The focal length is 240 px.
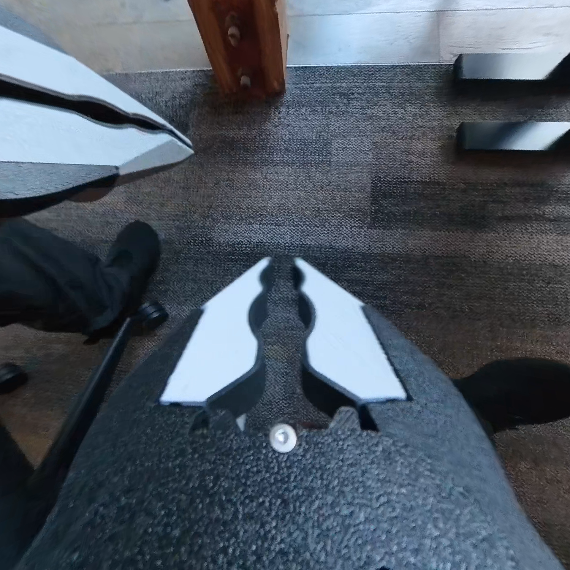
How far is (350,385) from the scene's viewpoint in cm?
6.7

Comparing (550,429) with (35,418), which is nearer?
(550,429)

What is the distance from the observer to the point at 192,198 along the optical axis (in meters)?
0.648

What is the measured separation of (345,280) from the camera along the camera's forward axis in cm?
59.1

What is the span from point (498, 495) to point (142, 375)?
0.286ft

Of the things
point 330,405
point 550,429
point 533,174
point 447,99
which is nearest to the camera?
point 330,405

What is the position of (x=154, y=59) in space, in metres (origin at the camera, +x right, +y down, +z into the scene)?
(-0.385, -0.667, 0.708)

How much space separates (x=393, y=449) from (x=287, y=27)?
100.0cm

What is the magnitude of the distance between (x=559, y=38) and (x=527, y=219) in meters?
0.500

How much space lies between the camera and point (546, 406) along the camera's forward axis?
0.437 m

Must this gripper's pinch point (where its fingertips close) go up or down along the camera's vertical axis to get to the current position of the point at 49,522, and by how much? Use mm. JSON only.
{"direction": "down", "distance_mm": 58}

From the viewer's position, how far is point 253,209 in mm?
631

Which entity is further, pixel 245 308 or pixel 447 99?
pixel 447 99

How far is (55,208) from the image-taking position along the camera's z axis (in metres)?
0.680

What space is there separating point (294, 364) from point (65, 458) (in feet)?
1.384

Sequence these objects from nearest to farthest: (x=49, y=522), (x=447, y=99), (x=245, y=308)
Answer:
1. (x=49, y=522)
2. (x=245, y=308)
3. (x=447, y=99)

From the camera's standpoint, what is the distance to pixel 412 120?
62.6 cm

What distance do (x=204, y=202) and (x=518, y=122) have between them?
31.32 inches

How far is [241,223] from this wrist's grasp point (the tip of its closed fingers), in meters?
0.512

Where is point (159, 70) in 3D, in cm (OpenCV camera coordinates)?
(-36.8, -63.1, 70.2)

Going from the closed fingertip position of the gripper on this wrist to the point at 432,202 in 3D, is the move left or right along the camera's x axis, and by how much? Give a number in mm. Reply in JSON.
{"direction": "right", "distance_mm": 369}

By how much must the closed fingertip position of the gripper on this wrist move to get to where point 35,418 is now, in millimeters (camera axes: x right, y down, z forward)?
(-653, 365, 474)

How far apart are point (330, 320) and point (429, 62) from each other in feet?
2.951

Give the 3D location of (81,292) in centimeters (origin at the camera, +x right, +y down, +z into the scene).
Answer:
(-42.0, 1.6, 49.3)

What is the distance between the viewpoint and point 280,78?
626 mm

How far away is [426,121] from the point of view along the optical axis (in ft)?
2.041
